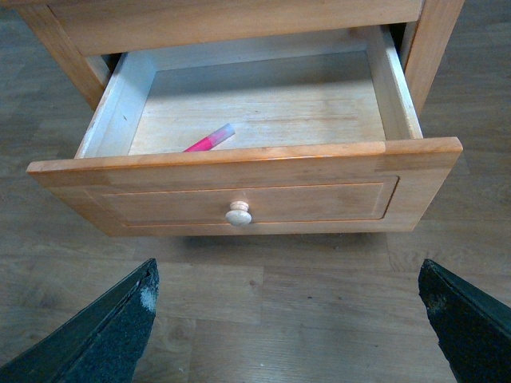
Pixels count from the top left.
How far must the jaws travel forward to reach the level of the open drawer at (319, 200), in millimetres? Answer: The open drawer at (319, 200): 179mm.
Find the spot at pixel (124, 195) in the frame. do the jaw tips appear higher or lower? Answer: The jaw tips are lower in the frame.
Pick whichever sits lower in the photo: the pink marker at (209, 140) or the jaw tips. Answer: The jaw tips are lower in the photo.
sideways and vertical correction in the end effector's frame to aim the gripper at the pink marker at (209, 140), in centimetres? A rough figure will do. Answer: It's 7cm to the left and 7cm down in the gripper's frame.
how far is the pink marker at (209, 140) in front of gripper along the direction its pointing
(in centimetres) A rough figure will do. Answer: 31cm or so.
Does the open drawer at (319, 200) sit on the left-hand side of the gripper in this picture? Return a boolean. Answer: False
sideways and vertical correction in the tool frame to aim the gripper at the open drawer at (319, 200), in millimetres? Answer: You'd move 51mm to the right and 83mm down.
